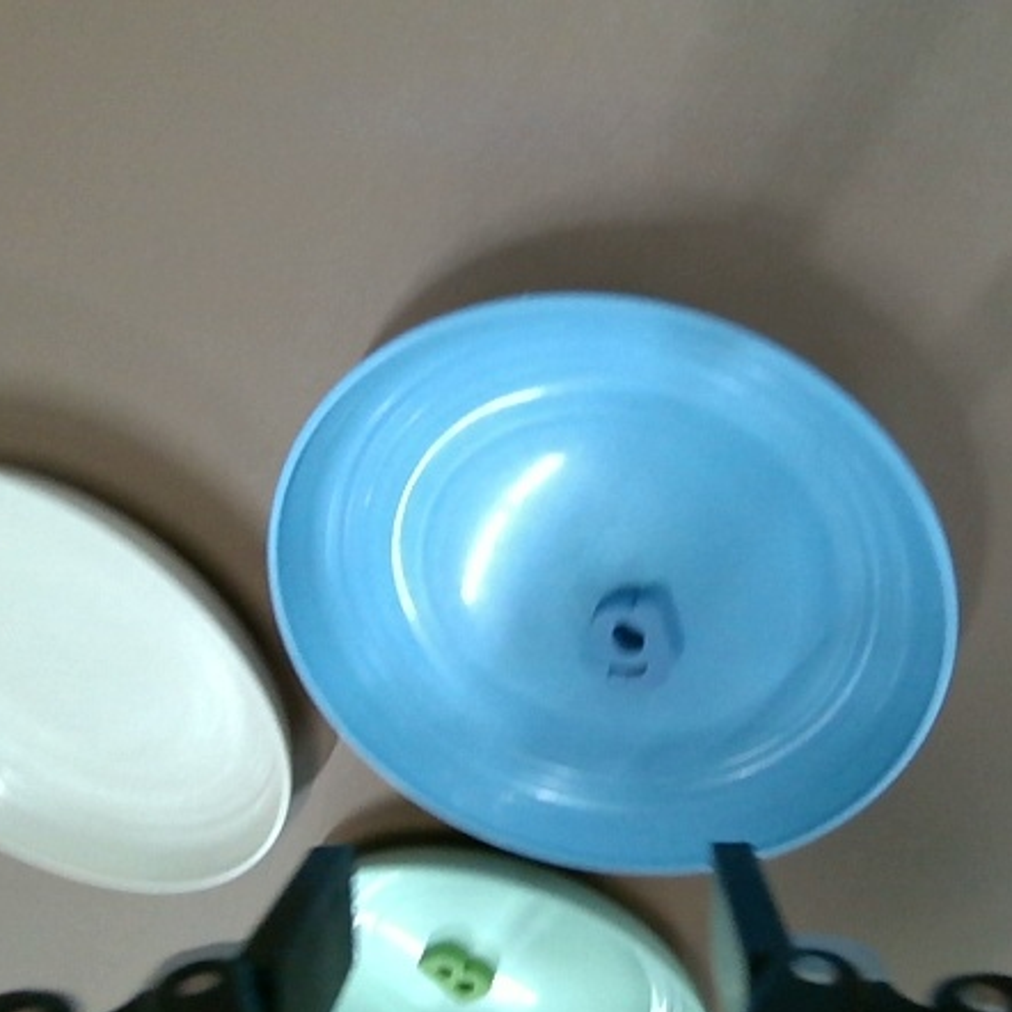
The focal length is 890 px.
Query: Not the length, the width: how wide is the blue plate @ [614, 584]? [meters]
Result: 0.193 meters
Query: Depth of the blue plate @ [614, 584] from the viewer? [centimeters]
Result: 27.2 centimeters
